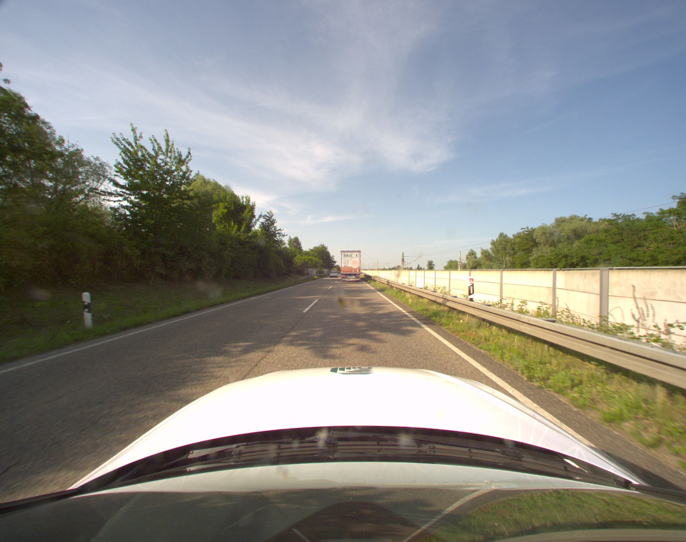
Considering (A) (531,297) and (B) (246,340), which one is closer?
(B) (246,340)

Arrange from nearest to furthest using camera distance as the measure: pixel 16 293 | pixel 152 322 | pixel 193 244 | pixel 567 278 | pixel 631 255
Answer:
pixel 152 322 < pixel 16 293 < pixel 567 278 < pixel 193 244 < pixel 631 255

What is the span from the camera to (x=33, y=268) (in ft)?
27.6

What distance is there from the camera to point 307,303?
38.8ft

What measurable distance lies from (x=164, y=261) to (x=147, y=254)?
1.88 metres

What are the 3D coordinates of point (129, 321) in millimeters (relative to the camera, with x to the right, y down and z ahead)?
(-6341, 1503, 7444)

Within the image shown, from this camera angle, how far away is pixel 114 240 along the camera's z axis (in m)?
12.2

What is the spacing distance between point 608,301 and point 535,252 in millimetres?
57480

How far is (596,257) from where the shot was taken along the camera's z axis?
148 feet

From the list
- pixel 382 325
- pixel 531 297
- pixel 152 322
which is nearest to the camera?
pixel 382 325

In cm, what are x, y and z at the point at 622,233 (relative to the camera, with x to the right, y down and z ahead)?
(4543, -594, 4245)

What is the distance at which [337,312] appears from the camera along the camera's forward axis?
9.47 m

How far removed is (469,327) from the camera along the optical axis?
635cm

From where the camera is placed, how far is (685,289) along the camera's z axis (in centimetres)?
775

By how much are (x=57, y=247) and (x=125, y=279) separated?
3575 mm

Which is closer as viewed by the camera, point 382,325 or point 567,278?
point 382,325

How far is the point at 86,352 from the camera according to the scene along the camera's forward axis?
4.97 metres

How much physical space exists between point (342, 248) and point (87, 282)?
965 inches

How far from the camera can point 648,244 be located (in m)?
40.1

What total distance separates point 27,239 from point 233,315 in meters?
6.75

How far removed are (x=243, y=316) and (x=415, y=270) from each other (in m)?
39.9

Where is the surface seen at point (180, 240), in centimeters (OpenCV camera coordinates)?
(-1141, -194, 1751)

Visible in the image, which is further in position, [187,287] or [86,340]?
[187,287]
